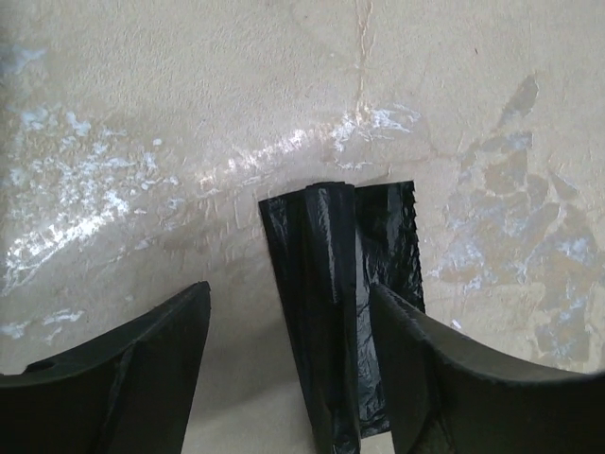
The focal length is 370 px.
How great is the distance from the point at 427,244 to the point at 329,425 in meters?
0.093

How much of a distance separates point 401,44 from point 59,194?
0.157 metres

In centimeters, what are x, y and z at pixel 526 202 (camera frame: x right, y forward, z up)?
(11.5, 19.4, 1.4)

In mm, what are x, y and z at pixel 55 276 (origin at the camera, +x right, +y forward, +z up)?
(-95, 136, -17)

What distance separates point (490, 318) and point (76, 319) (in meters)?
0.192

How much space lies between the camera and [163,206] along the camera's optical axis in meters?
0.145

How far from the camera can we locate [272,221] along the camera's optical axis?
6.04 inches

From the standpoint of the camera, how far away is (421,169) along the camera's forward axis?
0.576 feet

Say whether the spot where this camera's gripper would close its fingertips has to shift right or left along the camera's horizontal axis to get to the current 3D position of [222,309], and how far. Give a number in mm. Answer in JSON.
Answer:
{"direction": "left", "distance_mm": 28}

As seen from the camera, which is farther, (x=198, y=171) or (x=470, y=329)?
(x=470, y=329)

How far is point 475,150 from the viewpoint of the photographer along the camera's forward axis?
184 mm

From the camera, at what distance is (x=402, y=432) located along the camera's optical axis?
0.332ft

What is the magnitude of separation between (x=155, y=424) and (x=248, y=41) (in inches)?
5.53

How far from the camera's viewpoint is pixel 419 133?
17.4 centimetres

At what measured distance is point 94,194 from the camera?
138 millimetres

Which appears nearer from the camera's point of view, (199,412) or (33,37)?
(33,37)

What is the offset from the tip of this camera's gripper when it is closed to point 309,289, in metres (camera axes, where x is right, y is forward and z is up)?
(0.009, 0.005, 0.000)

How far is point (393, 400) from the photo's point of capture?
0.111 m

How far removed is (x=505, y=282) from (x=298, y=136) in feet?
0.434

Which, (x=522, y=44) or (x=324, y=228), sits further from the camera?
(x=522, y=44)

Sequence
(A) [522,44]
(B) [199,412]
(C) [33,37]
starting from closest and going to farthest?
(C) [33,37], (B) [199,412], (A) [522,44]

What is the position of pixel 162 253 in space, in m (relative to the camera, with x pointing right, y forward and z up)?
(-0.058, 0.146, -0.009)

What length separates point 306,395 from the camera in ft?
0.538

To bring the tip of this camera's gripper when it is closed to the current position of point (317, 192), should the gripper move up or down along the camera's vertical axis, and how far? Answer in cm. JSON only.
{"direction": "up", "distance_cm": 3.9}

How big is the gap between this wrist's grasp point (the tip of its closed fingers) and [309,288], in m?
0.010

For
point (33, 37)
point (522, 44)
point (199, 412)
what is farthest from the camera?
point (522, 44)

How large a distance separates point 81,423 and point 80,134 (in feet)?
0.362
